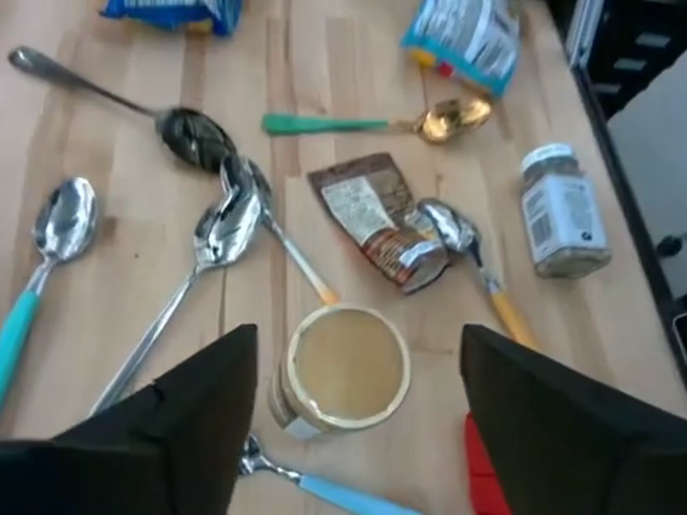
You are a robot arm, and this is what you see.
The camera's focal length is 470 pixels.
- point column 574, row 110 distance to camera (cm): 48.9
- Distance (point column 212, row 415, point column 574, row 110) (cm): 52.2
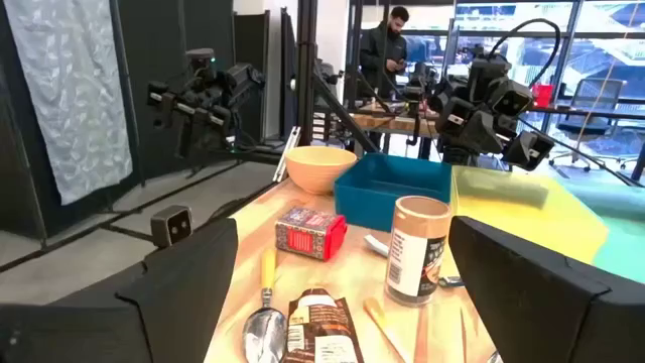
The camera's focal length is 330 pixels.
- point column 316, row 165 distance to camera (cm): 61.6
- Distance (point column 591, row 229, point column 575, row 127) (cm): 416.2
